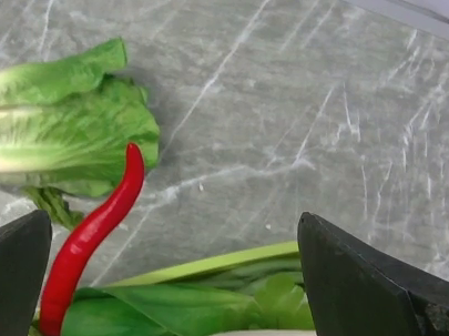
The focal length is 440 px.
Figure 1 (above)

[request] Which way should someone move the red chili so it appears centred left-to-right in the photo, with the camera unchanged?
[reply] Right.
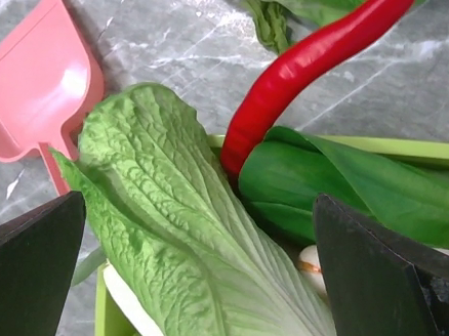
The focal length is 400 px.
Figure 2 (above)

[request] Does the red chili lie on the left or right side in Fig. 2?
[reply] Right.
